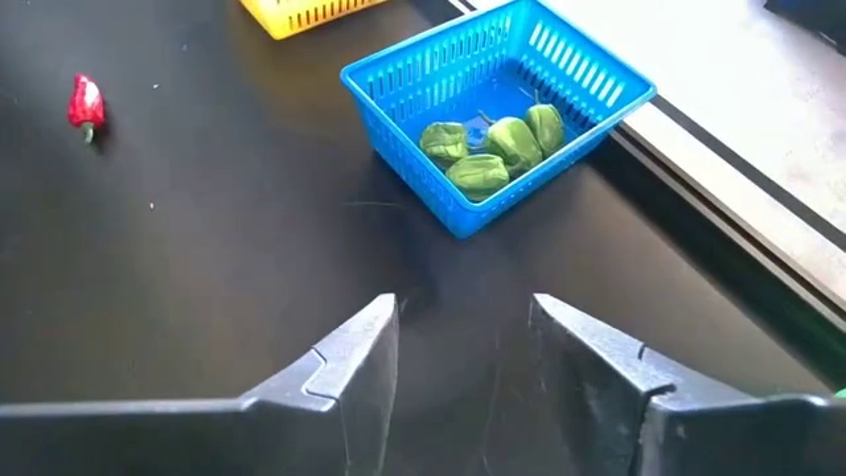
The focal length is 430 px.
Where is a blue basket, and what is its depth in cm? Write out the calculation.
Location: (496, 91)
Opposite edges: (388, 165), (579, 32)
Size in the image = √((579 − 388)² + (165 − 32)²) = 233 px
Physical size ≈ 15.1 cm
Depth = focal length × physical size / size in the image = 430 × 15.1 / 233 = 27.9 cm
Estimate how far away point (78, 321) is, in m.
0.208
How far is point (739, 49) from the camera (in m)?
1.422
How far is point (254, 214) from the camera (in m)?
0.248
